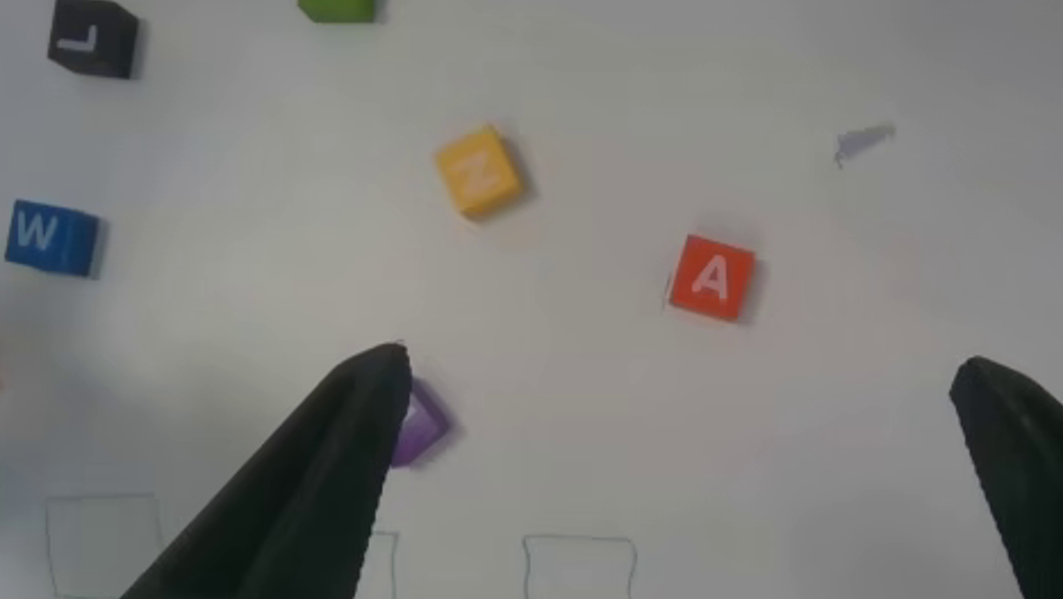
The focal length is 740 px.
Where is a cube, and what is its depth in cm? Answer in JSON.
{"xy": [474, 162], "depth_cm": 32.0}
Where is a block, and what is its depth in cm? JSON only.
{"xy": [94, 26], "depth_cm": 33.4}
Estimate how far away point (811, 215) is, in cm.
32.6
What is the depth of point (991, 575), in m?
0.319
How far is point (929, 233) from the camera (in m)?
0.322
